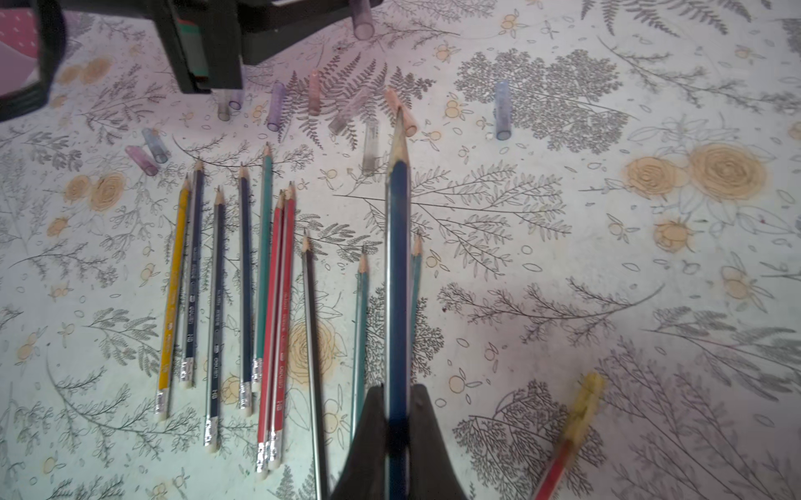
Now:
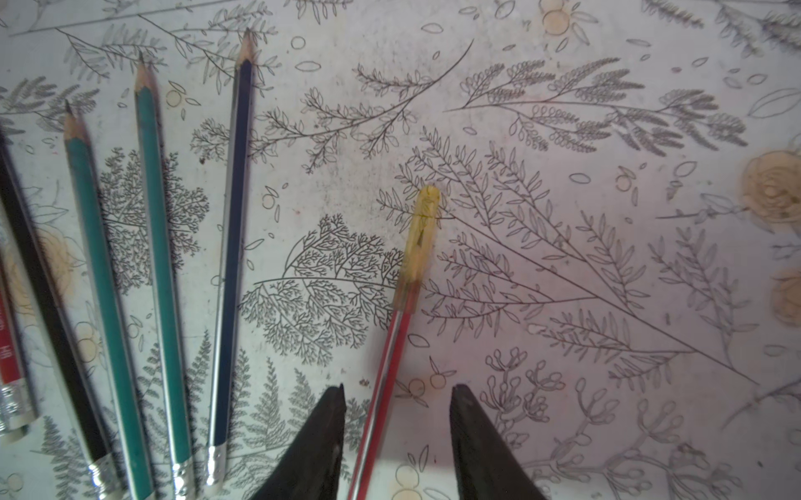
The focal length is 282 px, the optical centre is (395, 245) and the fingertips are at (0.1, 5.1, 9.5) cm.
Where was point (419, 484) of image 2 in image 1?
out of view
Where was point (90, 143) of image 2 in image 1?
[368, 273]
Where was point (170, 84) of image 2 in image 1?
[430, 252]
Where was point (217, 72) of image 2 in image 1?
[465, 253]
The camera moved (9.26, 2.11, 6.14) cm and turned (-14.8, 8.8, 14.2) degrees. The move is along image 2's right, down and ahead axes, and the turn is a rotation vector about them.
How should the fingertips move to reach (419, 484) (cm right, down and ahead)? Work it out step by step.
Same point in image 1: out of view, so can't triangulate
Depth ≈ 11.5 cm
Right of the camera ≈ 1.0 cm
Down from the camera ≈ 9.1 cm
Offset = (right, down, depth) - fingertips = (1.0, 9.1, 11.5) - (0.1, 5.1, 9.5) = (0.9, 4.0, 2.0) cm
Between the fingers? no
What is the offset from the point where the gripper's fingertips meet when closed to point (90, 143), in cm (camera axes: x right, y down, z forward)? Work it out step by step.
Same point in image 1: (368, 273)
Lens distortion: small
Corrected for the turn = (368, 273) rotated by (14.8, -8.8, -14.2) degrees = (322, 212)
Shift in x = 322 - 90 = 232 px
Pixels from centre = 322 - 395 = -73 px
Depth = (focal length × move right - pixels from centre × move ahead) / shift = (282 × 9.26 - (-73) × 6.14) / 232 = (2611.32 - (-448.22)) / 232 = 3059.54 / 232 = 13.2 cm
Right of the camera ≈ -14.4 cm
Down from the camera ≈ -4.5 cm
Offset = (right, down, depth) - fingertips = (-14.4, -4.5, 13.2) - (0.1, 5.1, 9.5) = (-14.5, -9.6, 3.7) cm
Between the fingers? no
